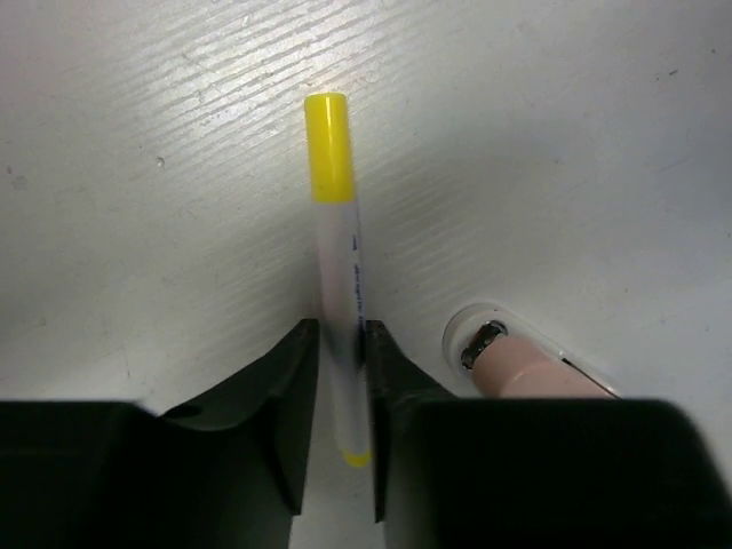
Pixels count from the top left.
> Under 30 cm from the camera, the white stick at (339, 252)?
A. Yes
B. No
A
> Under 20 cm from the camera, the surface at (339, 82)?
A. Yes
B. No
A
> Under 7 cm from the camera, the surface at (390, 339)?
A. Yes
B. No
B
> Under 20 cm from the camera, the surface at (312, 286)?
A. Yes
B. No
A
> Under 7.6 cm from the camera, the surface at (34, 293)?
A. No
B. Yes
A
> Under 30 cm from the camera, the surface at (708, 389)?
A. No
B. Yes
B
